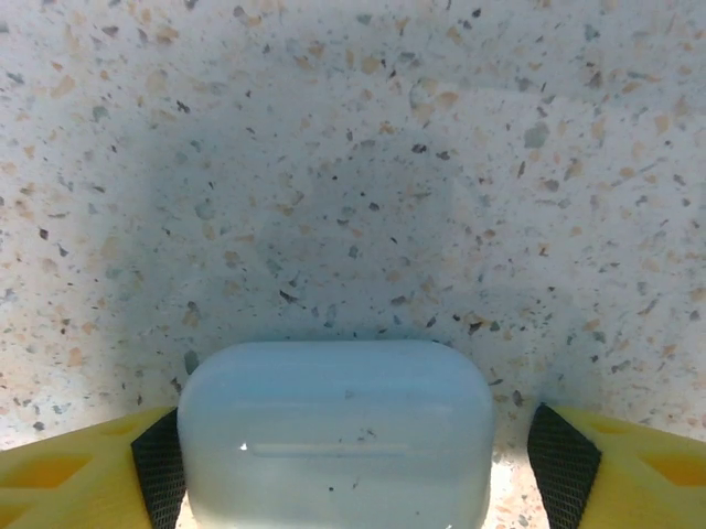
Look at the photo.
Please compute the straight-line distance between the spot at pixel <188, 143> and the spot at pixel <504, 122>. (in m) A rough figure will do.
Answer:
About 0.06 m.
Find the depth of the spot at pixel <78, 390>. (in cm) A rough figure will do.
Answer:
About 10 cm.
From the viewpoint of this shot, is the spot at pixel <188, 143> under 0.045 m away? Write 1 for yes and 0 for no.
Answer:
0
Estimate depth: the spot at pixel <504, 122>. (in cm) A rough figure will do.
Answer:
About 8 cm.
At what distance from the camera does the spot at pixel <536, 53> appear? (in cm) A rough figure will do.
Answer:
About 8 cm.
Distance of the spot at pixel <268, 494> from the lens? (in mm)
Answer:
About 77 mm.
